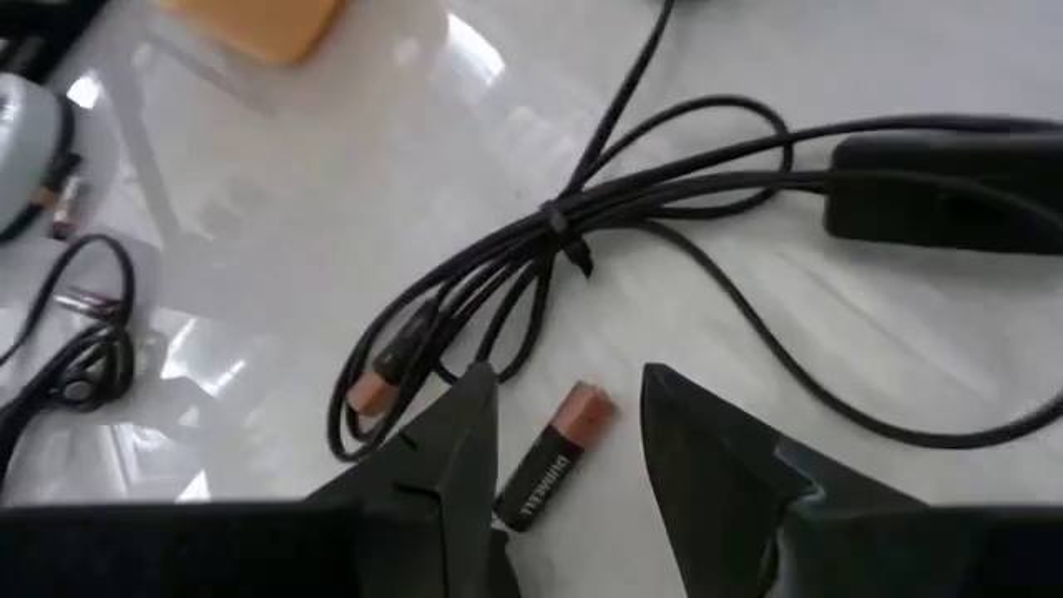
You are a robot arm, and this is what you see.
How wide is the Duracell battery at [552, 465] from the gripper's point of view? 1.4 centimeters
